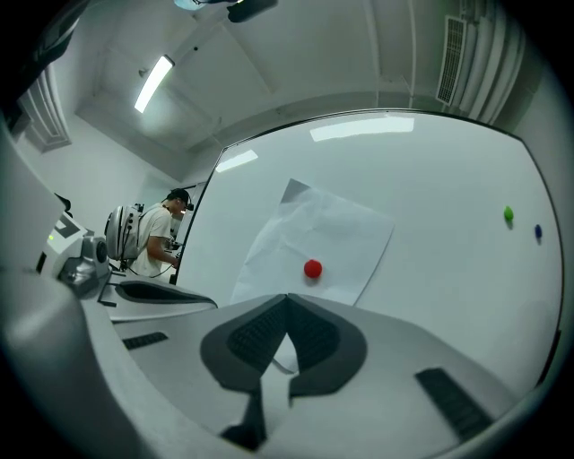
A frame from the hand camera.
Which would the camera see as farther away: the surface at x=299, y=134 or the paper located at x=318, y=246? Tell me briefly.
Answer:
I'd go with the surface at x=299, y=134.
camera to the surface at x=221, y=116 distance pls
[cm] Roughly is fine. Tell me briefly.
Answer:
Depth: 176 centimeters.
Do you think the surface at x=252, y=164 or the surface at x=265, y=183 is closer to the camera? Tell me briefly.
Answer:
The surface at x=265, y=183, it seems.
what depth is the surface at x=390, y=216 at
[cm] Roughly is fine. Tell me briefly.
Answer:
The camera is 19 centimeters from the surface at x=390, y=216.
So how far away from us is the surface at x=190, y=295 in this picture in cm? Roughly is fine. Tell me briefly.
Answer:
Looks like 11 centimeters.
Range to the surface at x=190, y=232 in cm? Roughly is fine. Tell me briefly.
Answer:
It's about 42 centimeters away.
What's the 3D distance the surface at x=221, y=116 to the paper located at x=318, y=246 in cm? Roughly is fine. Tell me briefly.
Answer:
Around 271 centimeters.
